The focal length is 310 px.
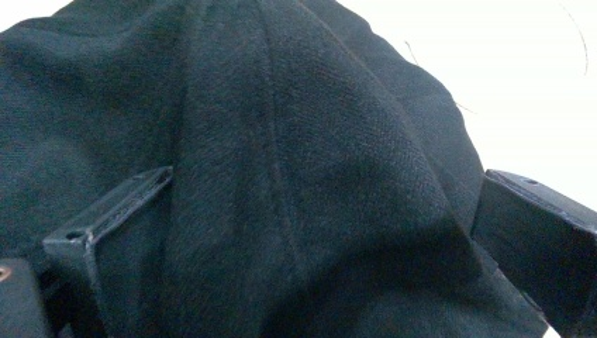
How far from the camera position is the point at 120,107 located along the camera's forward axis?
0.382ft

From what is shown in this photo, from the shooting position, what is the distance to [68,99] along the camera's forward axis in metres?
0.122

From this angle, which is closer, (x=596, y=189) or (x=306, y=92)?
(x=306, y=92)

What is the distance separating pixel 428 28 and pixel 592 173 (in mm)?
144

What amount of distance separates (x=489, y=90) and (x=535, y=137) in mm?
43

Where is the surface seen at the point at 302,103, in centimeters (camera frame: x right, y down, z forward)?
(0.1, -1.8, 8.5)

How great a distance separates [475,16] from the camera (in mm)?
225

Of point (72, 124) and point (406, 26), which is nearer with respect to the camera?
point (72, 124)

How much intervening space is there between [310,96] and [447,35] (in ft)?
0.604

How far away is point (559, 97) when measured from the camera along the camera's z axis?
8.29 inches

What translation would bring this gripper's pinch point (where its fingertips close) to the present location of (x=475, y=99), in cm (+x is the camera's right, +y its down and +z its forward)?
(10.9, -5.5, 9.1)

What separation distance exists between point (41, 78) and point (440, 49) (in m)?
0.228

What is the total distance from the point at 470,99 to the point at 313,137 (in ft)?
0.554

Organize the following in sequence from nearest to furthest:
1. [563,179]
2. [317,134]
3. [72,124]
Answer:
[317,134] → [72,124] → [563,179]

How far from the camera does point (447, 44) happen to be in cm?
21.6

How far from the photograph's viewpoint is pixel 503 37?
22.1 cm

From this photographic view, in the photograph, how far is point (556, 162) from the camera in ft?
0.646

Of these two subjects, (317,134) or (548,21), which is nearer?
(317,134)

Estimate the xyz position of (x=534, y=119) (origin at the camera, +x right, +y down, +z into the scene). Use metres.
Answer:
(0.159, -0.034, 0.204)

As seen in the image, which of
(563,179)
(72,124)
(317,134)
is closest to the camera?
(317,134)

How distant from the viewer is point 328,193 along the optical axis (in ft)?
0.274

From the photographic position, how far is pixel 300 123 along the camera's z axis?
85mm

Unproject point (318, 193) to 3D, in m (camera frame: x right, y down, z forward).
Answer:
(0.006, 0.007, 0.084)

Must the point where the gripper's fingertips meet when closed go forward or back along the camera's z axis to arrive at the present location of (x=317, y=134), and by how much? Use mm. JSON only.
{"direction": "back", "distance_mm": 29}

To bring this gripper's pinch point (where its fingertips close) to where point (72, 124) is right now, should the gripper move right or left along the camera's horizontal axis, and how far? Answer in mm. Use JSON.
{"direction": "left", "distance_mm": 100}

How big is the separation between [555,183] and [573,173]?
0.016 meters

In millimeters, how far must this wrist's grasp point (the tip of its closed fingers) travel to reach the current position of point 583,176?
193
